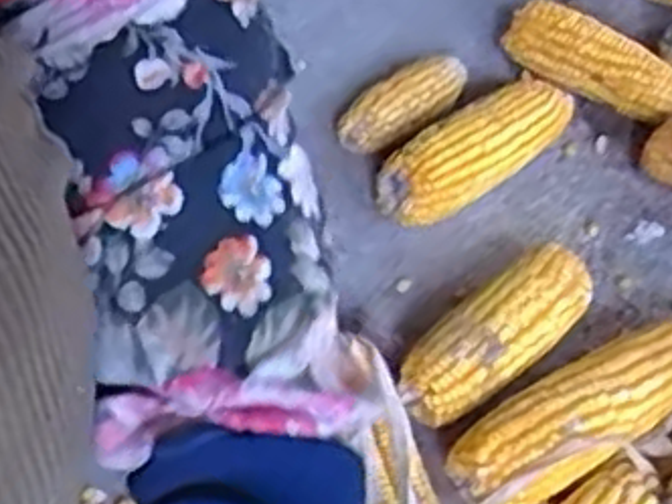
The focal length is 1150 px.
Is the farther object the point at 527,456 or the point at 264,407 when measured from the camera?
the point at 527,456

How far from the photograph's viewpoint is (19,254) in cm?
22.1

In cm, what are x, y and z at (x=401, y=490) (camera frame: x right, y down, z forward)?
(3.4, 12.5, 59.8)

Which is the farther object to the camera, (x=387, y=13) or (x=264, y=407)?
(x=387, y=13)

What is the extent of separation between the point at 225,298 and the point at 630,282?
477 millimetres

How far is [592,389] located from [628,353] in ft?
0.124

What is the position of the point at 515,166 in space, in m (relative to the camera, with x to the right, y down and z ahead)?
(0.124, -0.059, 0.799)

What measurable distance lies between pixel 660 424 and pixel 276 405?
0.399 meters

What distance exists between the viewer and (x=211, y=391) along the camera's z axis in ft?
1.051

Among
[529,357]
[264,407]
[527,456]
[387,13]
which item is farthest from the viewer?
[387,13]

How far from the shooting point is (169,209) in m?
0.330

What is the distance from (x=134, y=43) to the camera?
1.094 ft

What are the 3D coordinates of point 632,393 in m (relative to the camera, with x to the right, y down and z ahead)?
(0.165, 0.079, 0.639)

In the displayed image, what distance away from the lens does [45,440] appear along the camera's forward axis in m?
0.255

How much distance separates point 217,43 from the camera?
0.345 m

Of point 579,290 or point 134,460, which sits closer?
point 134,460

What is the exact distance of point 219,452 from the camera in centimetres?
32.2

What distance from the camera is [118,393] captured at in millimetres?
339

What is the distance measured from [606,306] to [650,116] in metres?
0.170

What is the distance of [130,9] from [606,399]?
1.302ft

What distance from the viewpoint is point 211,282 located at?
12.98 inches

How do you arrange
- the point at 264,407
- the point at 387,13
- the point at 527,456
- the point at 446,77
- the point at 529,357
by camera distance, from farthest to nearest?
the point at 387,13 → the point at 446,77 → the point at 529,357 → the point at 527,456 → the point at 264,407

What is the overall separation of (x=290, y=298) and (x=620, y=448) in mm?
348
